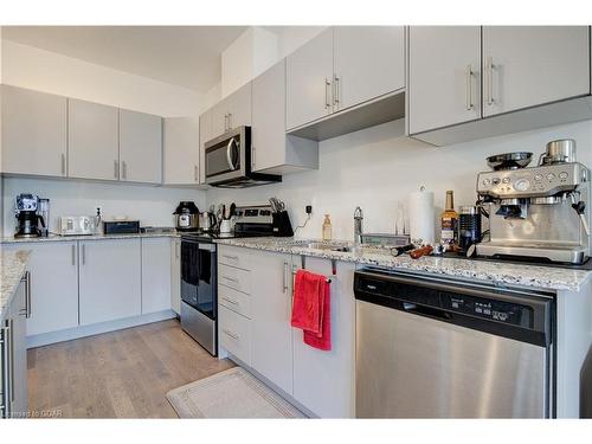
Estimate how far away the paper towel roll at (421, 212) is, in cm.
151.7
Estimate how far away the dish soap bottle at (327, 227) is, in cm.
223.0
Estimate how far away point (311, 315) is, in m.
1.460
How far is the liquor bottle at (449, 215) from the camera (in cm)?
141.0
